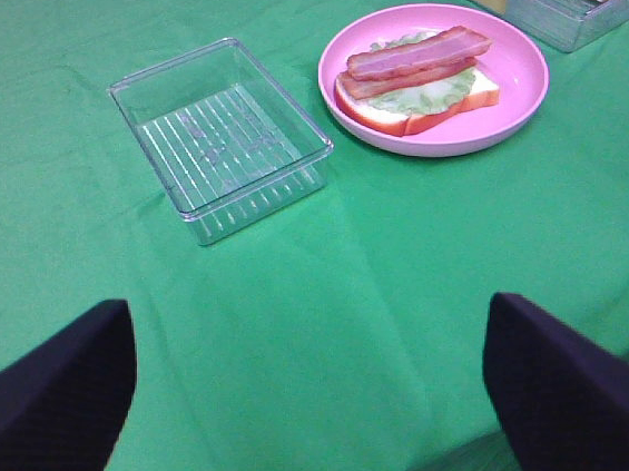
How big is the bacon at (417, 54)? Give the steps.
Real span ≈ 13.5 cm
Edges: (350, 73), (484, 36)
Span in pixels = √((484 − 350)² + (73 − 36)²) = 139 px
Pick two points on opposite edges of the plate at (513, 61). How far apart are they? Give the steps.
Real span ≈ 20.7 cm
Edges: (318, 80), (548, 80)
Span in pixels = 548 − 318 = 230 px
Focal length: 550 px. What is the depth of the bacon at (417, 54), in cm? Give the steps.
Distance from the camera = focal length × real span ÷ span in pixels = 550 × 13.5 ÷ 139 = 53.4 cm
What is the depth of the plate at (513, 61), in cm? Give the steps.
Distance from the camera = focal length × real span ÷ span in pixels = 550 × 20.7 ÷ 230 = 49.5 cm
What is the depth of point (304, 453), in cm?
33.3
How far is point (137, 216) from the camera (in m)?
0.464
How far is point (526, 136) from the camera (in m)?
0.491
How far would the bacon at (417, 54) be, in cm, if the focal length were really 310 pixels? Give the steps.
Distance from the camera = focal length × real span ÷ span in pixels = 310 × 13.5 ÷ 139 = 30.1 cm
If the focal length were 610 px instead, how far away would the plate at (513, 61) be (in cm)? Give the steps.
Distance from the camera = focal length × real span ÷ span in pixels = 610 × 20.7 ÷ 230 = 54.9 cm
